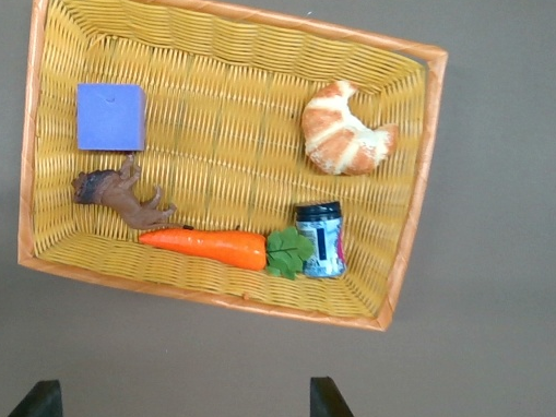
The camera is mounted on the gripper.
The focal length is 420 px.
- Width of the basket please. [centimetres]
= 39.2
